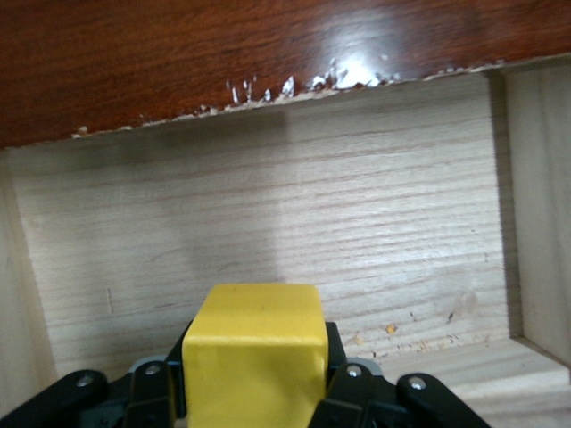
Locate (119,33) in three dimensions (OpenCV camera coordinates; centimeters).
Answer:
(-5.9, -6.4, 12.0)

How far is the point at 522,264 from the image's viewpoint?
214 millimetres

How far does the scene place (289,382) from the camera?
117 mm

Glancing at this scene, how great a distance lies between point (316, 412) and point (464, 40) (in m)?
0.130

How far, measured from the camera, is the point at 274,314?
134 mm

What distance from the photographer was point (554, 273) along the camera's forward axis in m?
0.189

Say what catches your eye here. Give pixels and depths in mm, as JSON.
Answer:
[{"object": "block", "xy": [257, 361], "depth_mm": 116}]

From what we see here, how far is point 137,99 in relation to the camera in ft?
0.396

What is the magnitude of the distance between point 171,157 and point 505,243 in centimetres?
21.4

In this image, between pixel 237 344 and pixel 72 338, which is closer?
pixel 237 344

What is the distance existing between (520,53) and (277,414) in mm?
153

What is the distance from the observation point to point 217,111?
0.398ft

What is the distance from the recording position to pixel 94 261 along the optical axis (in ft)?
0.701

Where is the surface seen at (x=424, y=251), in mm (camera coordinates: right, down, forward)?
(86, 22, 216)

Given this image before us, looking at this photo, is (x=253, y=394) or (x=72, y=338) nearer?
(x=253, y=394)

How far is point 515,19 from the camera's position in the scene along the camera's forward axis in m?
0.121

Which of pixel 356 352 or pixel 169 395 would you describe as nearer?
pixel 169 395

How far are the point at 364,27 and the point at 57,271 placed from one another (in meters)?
0.219
